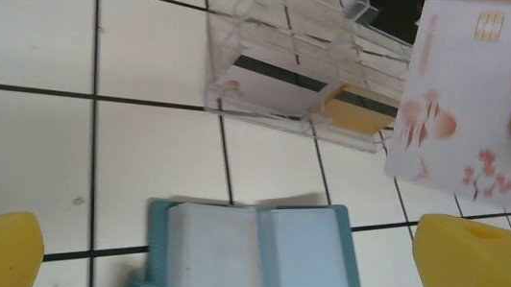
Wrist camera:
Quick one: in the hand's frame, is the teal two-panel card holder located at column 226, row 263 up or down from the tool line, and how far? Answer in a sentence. The gripper's vertical error to the teal two-panel card holder located at column 226, row 263, expressed in its own frame, is 13.4 cm down.
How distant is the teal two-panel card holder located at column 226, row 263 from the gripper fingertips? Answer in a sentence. Right now, the teal two-panel card holder is 16.8 cm from the gripper tips.
